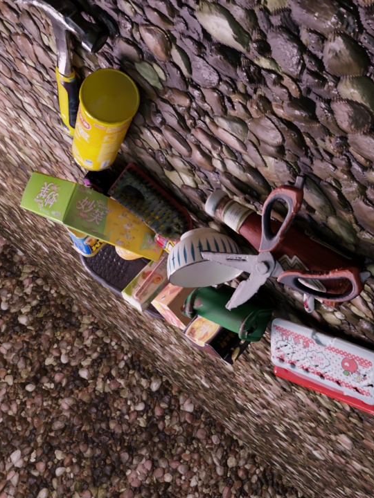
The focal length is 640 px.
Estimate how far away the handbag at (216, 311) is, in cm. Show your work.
Edge pixels: (189, 294), (267, 327)
Physical span parallel to the image plane ≈ 13.8 cm
Apparent span = sqrt((267 - 189)^2 + (327 - 294)^2) = 85 px
Distance from the camera = focal length * physical span / apparent span = 640 * 13.8 / 85 = 103.9 cm
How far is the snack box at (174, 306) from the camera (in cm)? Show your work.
Edge pixels: (172, 284), (172, 325)
Physical span parallel to the image plane ≈ 8.8 cm
Apparent span = 325 - 284 = 41 px
Distance from the camera = focal length * physical span / apparent span = 640 * 8.8 / 41 = 137.4 cm
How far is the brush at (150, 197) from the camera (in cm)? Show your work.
Edge pixels: (119, 175), (185, 232)
Physical span parallel to the image plane ≈ 13.7 cm
Apparent span = sqrt((185 - 119)^2 + (232 - 175)^2) = 87 px
Distance from the camera = focal length * physical span / apparent span = 640 * 13.7 / 87 = 100.8 cm
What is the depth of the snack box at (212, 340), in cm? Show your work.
Edge pixels: (187, 325), (241, 353)
Physical span parallel to the image plane ≈ 11.0 cm
Apparent span = sqrt((241 - 187)^2 + (353 - 325)^2) = 61 px
Distance from the camera = focal length * physical span / apparent span = 640 * 11.0 / 61 = 115.4 cm
